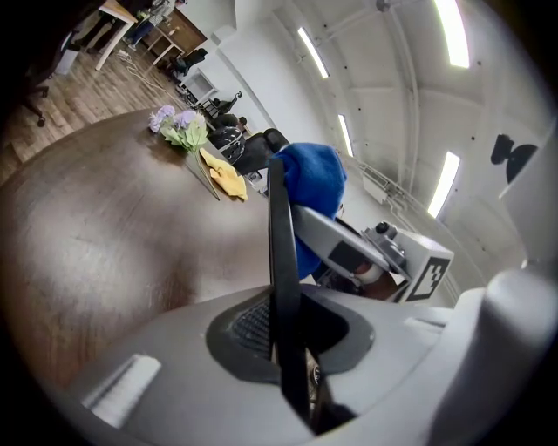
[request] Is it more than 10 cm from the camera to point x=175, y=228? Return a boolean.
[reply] True
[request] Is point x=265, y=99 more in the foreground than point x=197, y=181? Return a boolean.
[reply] False
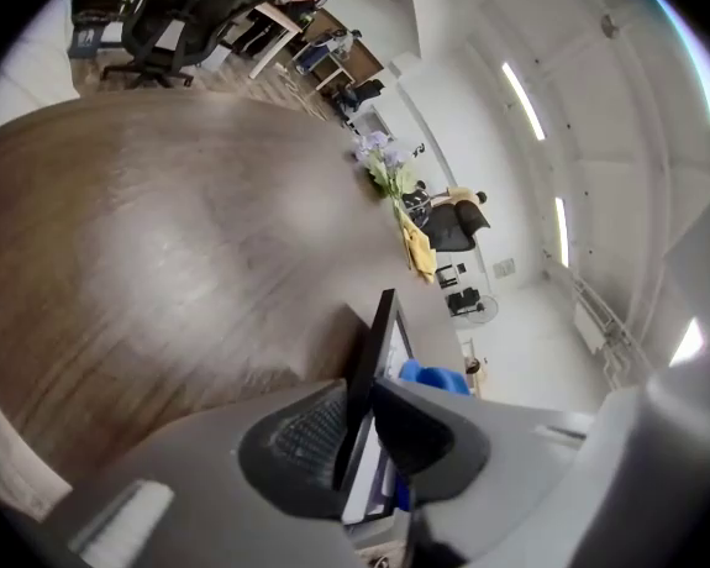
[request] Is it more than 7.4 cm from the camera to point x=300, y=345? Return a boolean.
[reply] True
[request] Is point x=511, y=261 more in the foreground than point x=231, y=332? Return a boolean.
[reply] False
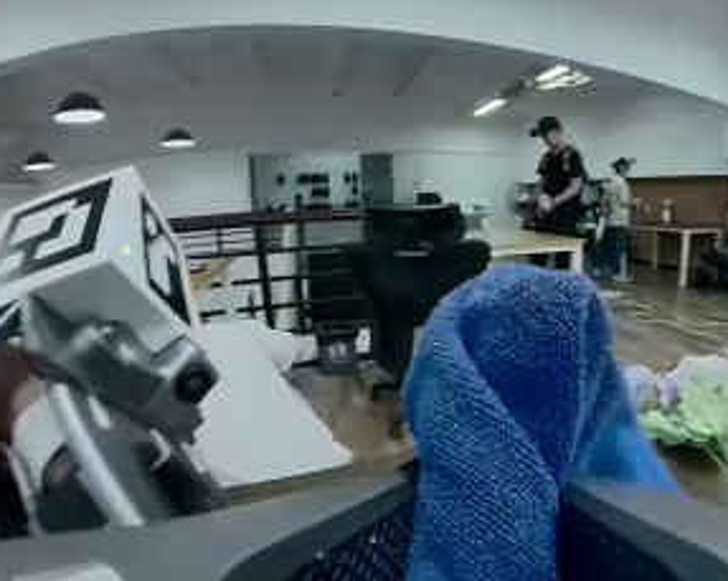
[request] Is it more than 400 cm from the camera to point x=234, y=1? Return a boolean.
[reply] False
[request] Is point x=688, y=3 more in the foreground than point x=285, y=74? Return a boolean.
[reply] True
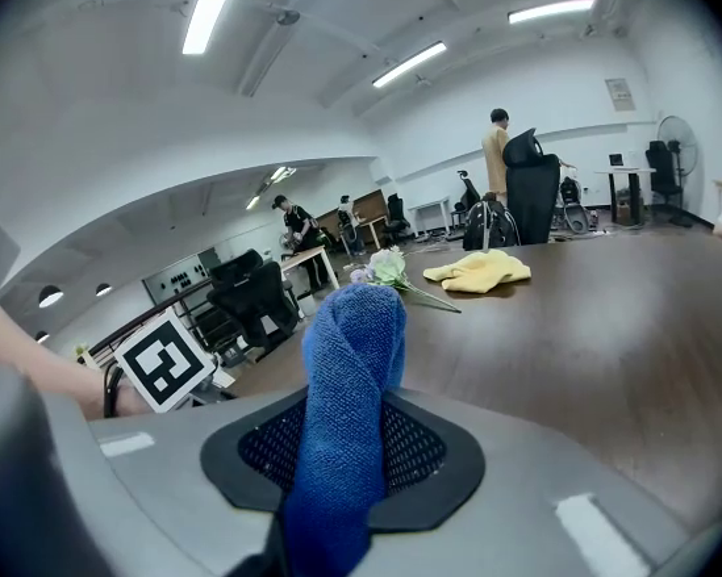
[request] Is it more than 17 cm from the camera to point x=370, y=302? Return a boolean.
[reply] False
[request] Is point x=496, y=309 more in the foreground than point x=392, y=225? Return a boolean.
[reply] True
